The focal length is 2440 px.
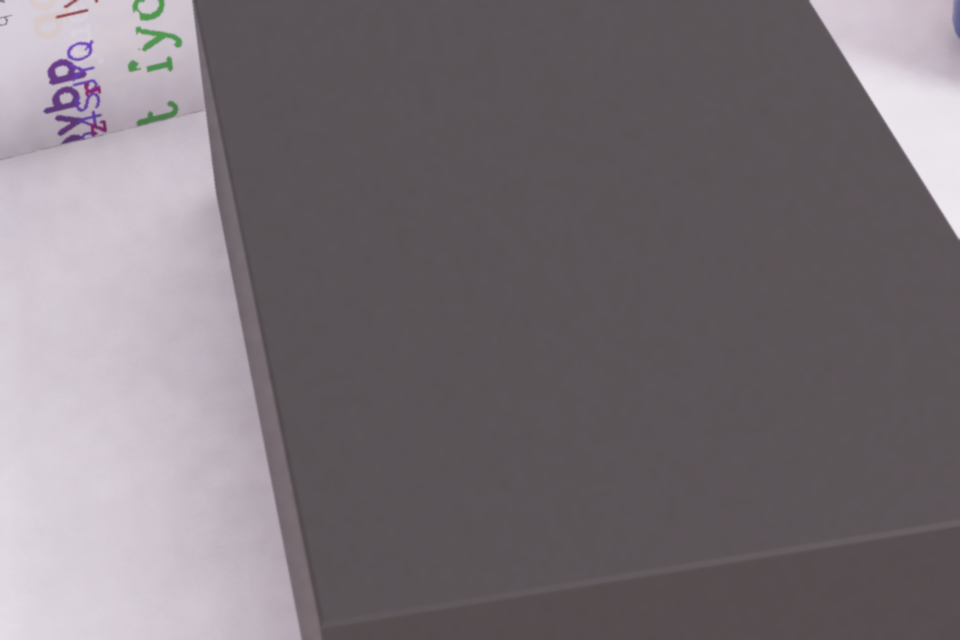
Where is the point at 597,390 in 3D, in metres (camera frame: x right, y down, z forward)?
(0.023, 0.014, 0.482)

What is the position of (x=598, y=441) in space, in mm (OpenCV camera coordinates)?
(23, 23, 469)

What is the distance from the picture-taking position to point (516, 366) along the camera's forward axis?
1.607 feet

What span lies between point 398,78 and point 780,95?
91mm

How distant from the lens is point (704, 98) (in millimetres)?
570

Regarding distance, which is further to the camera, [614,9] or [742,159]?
[614,9]

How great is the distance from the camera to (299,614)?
20.26 inches

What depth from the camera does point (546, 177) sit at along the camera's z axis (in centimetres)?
54.5

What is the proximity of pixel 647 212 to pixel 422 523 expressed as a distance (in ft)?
0.365

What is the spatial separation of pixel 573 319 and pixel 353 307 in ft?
0.151

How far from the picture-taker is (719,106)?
1.859 ft

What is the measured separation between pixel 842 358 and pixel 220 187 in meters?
0.197

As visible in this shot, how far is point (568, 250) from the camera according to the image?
20.55 inches

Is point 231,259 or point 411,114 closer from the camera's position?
point 411,114

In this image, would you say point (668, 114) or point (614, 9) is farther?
point (614, 9)

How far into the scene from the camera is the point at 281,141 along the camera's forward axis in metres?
0.562

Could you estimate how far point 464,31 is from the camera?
60.0 cm

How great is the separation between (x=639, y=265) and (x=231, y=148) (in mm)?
105

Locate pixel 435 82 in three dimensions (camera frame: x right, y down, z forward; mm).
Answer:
(-11, -56, 581)

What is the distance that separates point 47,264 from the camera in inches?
25.31

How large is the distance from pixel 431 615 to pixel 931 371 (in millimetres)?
117
